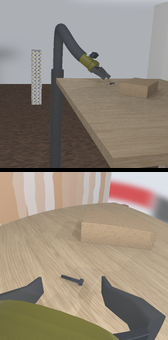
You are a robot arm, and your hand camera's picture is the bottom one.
lens-to-bolt distance	16.0 cm
